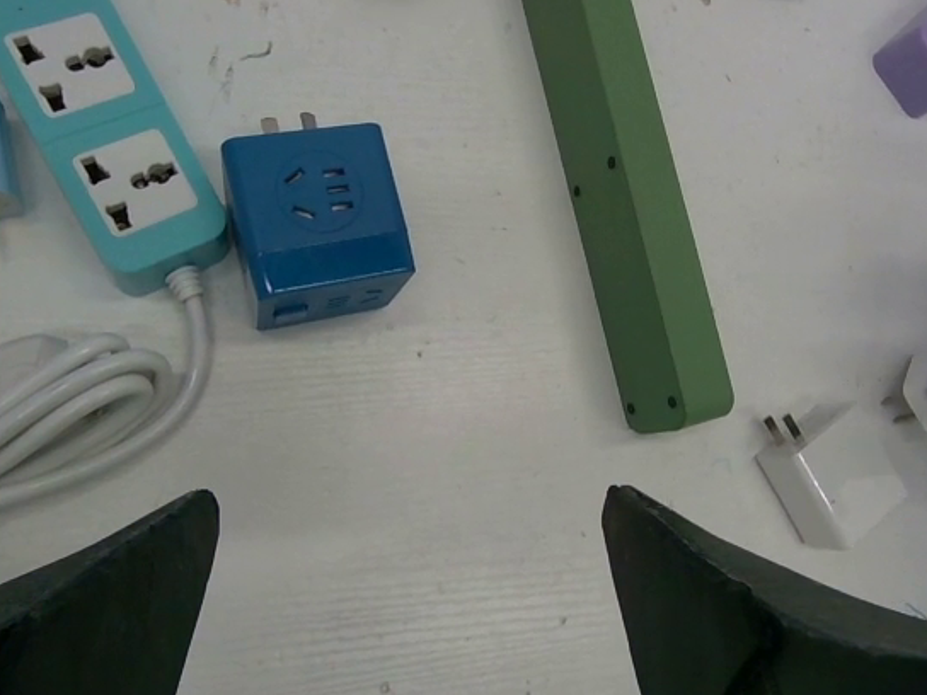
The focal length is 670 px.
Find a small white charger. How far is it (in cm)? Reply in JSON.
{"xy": [834, 479], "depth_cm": 32.4}
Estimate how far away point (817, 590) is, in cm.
8.8
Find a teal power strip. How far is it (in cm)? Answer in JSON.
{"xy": [53, 36], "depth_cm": 24.2}
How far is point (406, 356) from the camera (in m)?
0.299
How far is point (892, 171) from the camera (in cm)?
40.1
